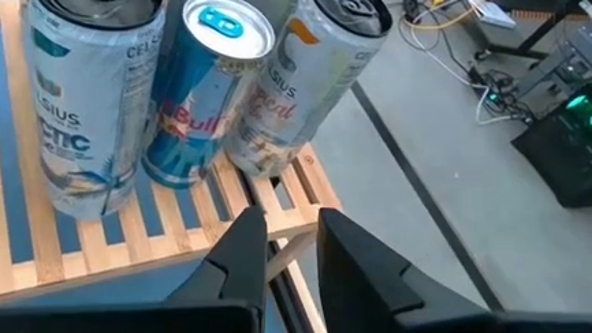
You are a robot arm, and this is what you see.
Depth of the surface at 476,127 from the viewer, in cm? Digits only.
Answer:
249.1
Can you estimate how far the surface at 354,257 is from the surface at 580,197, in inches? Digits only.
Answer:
105.8
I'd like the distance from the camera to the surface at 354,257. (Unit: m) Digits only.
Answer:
0.078
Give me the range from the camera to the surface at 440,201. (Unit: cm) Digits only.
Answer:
203.1
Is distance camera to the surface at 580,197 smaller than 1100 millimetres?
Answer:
no
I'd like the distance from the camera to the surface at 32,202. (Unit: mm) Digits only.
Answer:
267
